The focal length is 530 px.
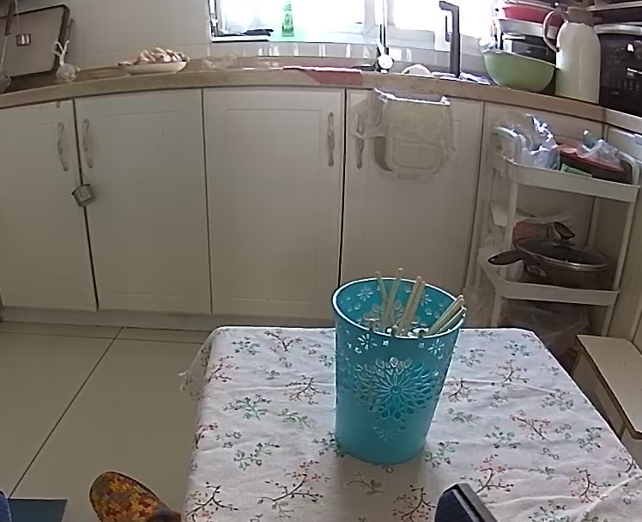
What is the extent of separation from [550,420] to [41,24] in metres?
1.959

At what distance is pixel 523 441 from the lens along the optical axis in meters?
0.552

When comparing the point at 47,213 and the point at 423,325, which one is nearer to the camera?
the point at 423,325

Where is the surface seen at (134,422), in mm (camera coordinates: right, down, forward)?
(-442, 384, 1161)

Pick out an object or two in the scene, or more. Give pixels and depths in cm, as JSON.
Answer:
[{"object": "teal holder", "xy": [396, 376], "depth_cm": 46.3}, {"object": "patterned slipper", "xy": [125, 505], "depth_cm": 78.7}]

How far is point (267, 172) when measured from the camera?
139.1 cm

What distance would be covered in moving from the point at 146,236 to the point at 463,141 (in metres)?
0.918

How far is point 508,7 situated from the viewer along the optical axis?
1454 millimetres

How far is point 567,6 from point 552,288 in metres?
0.851

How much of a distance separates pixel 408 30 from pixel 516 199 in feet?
3.076

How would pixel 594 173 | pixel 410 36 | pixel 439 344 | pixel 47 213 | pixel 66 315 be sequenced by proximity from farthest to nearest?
pixel 410 36
pixel 66 315
pixel 47 213
pixel 594 173
pixel 439 344

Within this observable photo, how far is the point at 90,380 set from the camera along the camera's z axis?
130.3 centimetres

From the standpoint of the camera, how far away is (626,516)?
42.7 cm

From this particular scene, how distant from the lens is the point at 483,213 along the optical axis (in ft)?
4.584

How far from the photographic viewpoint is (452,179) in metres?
1.382

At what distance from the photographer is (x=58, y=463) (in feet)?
3.279

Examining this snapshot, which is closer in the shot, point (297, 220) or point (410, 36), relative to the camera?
point (297, 220)

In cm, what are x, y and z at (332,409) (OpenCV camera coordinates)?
(1.6, 16.9, 59.2)
